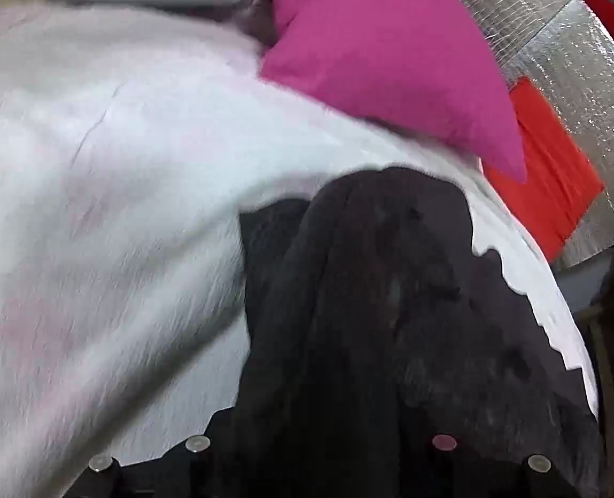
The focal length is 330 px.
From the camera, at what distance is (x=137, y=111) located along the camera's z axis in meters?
0.182

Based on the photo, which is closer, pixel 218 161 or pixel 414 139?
pixel 218 161

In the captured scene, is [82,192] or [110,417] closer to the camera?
[110,417]

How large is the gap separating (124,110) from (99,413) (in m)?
0.178

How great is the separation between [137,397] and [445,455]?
10.6 centimetres

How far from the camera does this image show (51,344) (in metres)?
0.091

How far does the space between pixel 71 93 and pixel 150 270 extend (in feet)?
0.502

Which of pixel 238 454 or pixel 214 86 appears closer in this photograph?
pixel 238 454

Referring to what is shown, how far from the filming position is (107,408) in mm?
92

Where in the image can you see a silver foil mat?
[583,80]

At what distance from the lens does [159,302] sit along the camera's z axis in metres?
0.127

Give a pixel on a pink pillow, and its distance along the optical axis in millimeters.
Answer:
(385,38), 272 millimeters

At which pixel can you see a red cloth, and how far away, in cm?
[546,160], 63.5 cm

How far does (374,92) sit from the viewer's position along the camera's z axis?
0.945ft

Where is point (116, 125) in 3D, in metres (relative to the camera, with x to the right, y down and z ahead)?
(-0.116, -0.080, 0.167)

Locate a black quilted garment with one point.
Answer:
(385, 278)

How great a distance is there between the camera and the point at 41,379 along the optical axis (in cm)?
8.3

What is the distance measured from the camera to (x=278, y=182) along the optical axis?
21.0 centimetres

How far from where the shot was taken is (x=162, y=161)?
171mm

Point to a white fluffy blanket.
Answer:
(48,197)

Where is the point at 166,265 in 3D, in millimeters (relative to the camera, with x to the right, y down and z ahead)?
(-63, 6, 139)

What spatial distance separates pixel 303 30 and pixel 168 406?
1.036 ft
